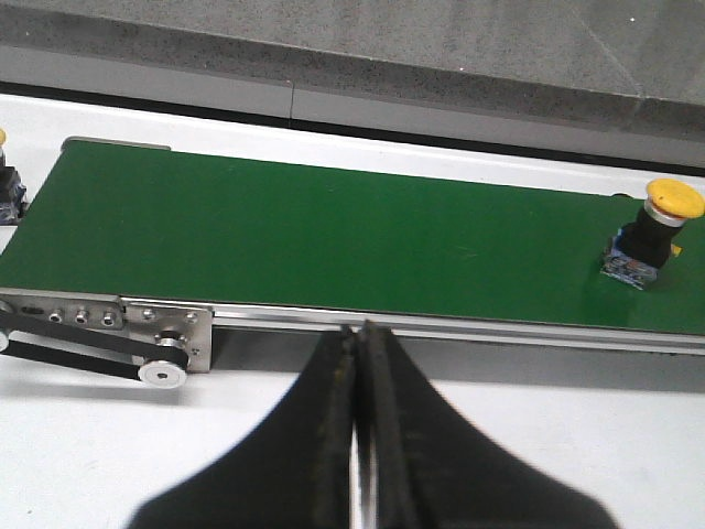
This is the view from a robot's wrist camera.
**Question:** What's the distance from my viewpoint to pixel (238, 261) in mm?
**Answer:** 352

**Question:** What's the distance from my viewpoint to pixel (136, 388) in mm?
**Answer:** 352

**Question:** What's the distance from my viewpoint to pixel (452, 33) in mm?
**Answer:** 631

**Question:** What's the distance from my viewpoint to pixel (241, 174) in mm?
**Answer:** 418

**Question:** What's the distance from my viewpoint to pixel (186, 138) in mm?
**Answer:** 555

**Question:** What's the distance from my viewpoint to pixel (68, 27) in mm?
**Answer:** 512

